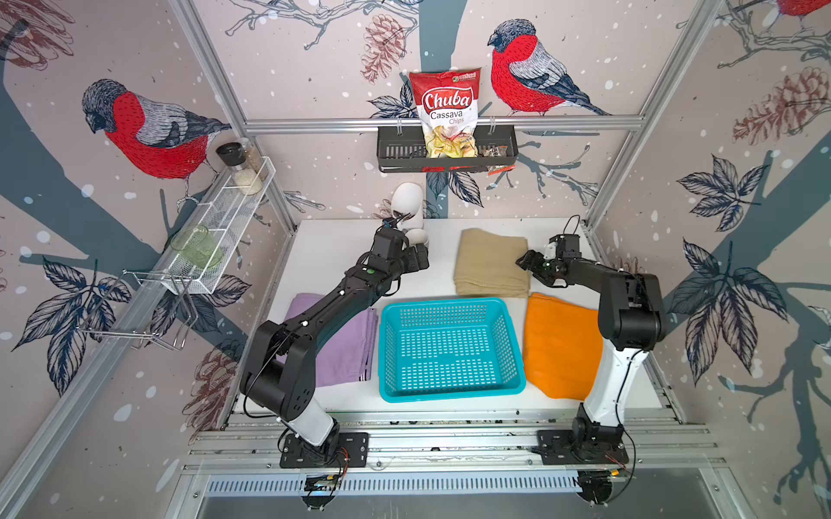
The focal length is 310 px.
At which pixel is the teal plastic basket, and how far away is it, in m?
(426, 354), 0.904 m
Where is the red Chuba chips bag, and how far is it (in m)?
(446, 100), 0.814 m
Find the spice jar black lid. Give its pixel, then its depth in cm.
(232, 153), 80.1 cm
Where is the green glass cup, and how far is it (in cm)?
(195, 243), 70.6 cm
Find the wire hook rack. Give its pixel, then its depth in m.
(146, 306), 0.596 m
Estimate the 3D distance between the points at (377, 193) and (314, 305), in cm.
71.7
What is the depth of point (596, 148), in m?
1.061
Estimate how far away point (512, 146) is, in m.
0.932
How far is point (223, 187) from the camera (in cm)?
83.1
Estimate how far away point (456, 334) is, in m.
0.938
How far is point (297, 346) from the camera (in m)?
0.450
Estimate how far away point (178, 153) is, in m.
0.739
